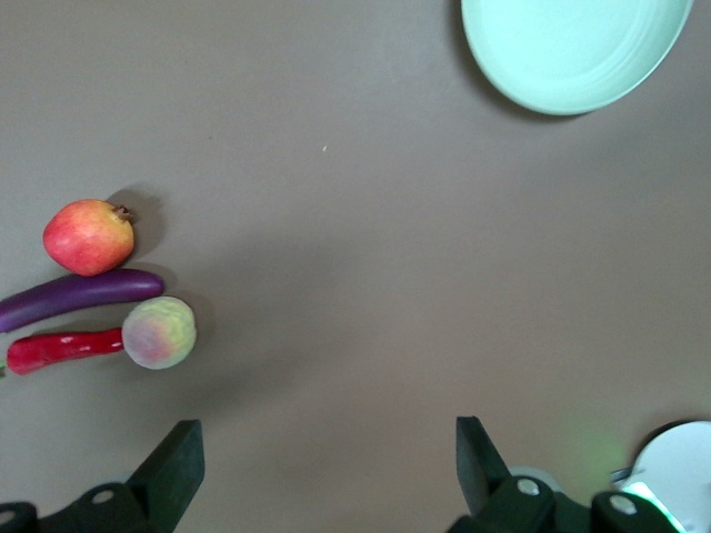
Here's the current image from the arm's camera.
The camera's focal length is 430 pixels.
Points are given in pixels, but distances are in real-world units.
> Give an estimate of the distance between the point at (x=603, y=156) and the point at (x=386, y=53). Roughly is fine.
Around 26 cm
> I'd like the distance from the camera to the point at (x=308, y=258). Roughly is fine.
Around 49 cm
> State how much farther from the camera the point at (x=97, y=268) is than the point at (x=170, y=474). Roughly is fine.
Around 31 cm
> Does the point at (x=386, y=53) lie farther from the camera than the point at (x=39, y=389)? Answer yes or no.
No
